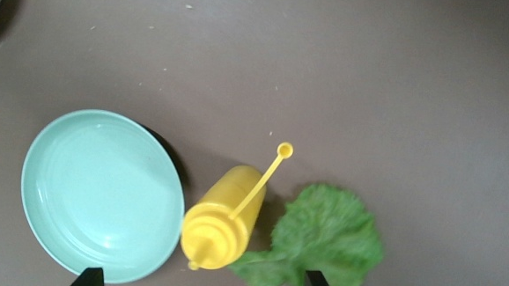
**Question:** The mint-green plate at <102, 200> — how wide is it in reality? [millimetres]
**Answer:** 199 millimetres.

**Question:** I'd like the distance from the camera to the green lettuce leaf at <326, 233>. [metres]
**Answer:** 0.343 metres.

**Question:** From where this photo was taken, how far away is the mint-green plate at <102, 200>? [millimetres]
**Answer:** 392 millimetres.

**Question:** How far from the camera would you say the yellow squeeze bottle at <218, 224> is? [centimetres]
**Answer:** 21.9 centimetres.

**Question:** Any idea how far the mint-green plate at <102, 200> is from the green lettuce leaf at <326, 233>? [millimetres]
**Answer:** 250 millimetres.

